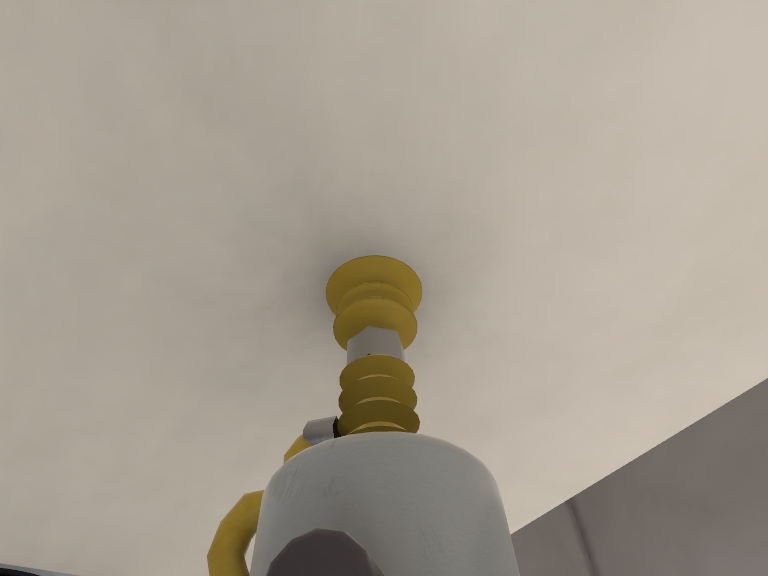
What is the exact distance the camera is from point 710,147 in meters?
0.102

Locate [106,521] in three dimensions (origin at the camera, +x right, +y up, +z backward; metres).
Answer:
(-0.114, -0.096, -0.198)

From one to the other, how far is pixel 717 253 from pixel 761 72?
0.044 meters

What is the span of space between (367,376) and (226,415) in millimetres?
80

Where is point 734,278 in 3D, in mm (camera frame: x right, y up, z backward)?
(92, 2, -126)

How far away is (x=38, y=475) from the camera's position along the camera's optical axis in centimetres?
17.4

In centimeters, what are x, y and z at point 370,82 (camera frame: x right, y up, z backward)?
(-0.3, 3.9, -9.1)

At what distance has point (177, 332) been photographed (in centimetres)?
13.1

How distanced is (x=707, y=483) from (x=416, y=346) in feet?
6.121

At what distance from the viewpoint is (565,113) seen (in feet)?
0.315

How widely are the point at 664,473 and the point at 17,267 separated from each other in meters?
2.018

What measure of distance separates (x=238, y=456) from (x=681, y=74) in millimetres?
167

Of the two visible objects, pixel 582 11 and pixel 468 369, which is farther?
pixel 468 369

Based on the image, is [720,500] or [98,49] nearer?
[98,49]

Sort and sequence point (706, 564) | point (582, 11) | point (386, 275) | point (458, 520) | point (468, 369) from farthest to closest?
point (706, 564) → point (468, 369) → point (386, 275) → point (582, 11) → point (458, 520)

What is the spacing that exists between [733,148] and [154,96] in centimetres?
11.8

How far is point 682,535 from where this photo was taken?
5.136 feet

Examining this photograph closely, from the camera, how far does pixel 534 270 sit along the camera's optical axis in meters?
0.122

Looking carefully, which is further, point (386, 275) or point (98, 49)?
point (386, 275)

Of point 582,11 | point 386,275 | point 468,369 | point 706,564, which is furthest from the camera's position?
point 706,564

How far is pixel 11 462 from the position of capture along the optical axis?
0.550ft

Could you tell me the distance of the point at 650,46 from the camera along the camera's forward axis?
0.089 m

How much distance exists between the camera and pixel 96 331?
0.129 metres
